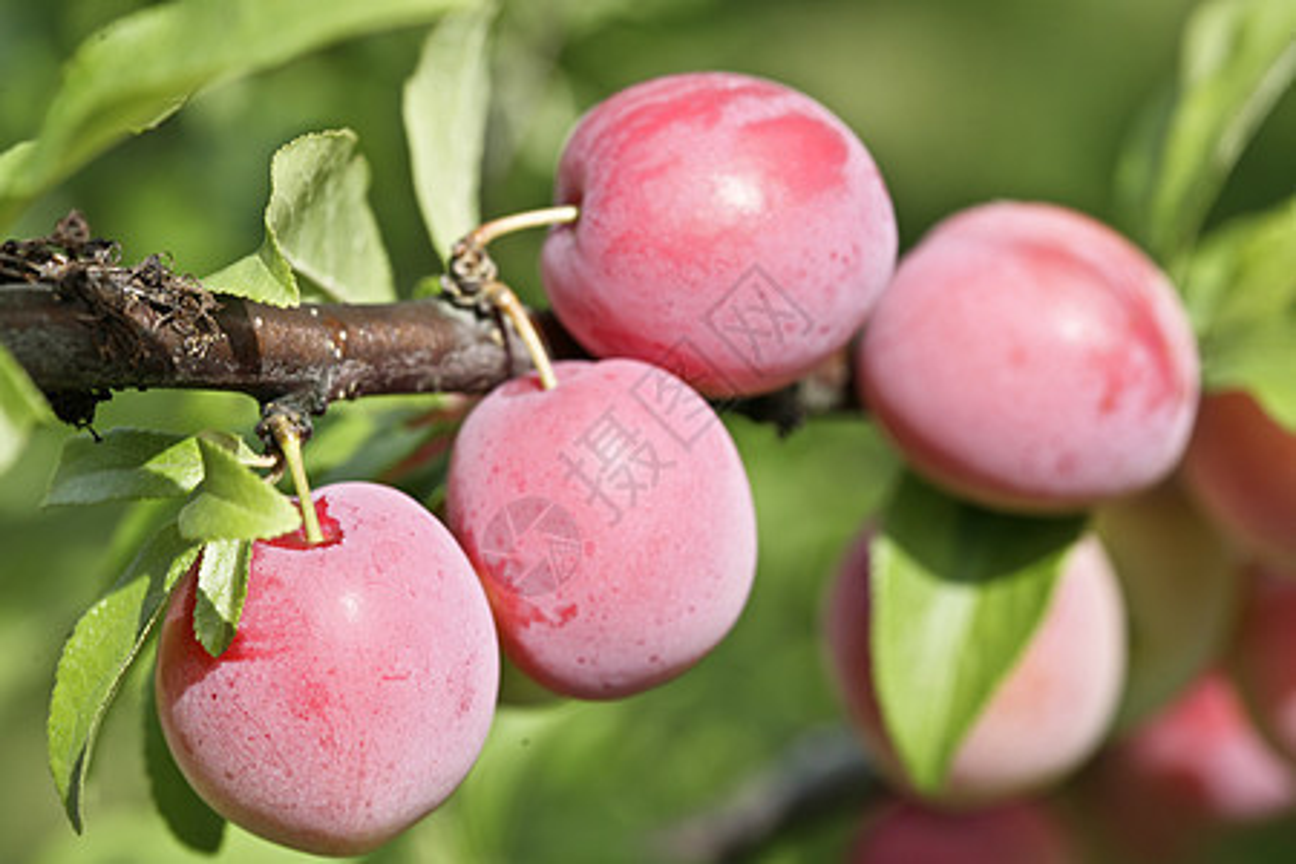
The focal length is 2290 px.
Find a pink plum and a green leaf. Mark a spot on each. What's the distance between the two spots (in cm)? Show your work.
Pink plum: pixel (338, 678), depth ≈ 23.2 cm
Green leaf: pixel (954, 614), depth ≈ 31.2 cm
Offset in the image plane ≈ 7.3 cm
Depth offset = 31.2 − 23.2 = 8.0 cm
Distance = √(offset in the image plane² + depth offset²) = √(7.3² + 8.0²) = 10.8 cm
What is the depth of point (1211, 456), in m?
0.342
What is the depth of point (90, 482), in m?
0.240
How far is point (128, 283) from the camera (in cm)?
22.8
